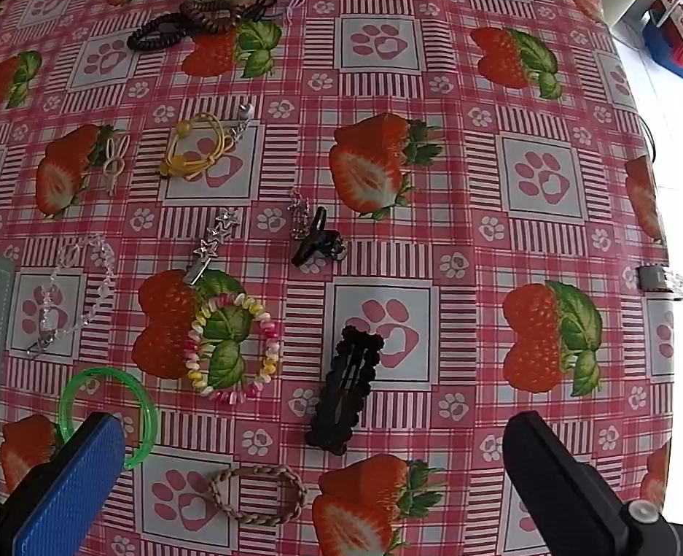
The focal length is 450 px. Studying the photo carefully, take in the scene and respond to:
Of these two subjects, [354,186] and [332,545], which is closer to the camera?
[332,545]

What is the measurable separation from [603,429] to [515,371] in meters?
0.089

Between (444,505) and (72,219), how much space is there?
34.8 centimetres

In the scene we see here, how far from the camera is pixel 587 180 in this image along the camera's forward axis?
12.66 inches

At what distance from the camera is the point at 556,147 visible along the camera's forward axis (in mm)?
327

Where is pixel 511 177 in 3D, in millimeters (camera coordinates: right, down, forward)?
(130, -76, 319)

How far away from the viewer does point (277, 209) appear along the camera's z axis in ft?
1.021

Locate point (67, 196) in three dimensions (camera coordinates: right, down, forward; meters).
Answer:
(-0.223, -0.068, 0.314)

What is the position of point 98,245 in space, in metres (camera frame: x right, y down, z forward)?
(-0.180, -0.025, 0.298)

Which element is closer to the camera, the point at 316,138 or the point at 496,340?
the point at 496,340

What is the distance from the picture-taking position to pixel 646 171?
12.89 inches

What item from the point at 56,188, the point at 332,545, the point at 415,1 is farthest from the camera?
the point at 415,1

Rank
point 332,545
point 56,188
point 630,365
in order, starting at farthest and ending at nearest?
point 56,188
point 630,365
point 332,545

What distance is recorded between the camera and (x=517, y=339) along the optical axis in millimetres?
291

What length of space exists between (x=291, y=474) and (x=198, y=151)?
242mm

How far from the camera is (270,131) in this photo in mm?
326

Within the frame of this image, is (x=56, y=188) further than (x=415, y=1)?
No

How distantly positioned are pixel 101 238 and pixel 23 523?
11.21 inches

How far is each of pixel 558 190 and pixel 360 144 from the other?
6.27 inches

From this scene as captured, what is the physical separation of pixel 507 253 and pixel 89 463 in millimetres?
288

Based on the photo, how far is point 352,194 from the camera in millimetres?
314

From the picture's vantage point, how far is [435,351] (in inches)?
11.38

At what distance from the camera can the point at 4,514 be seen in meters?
0.059
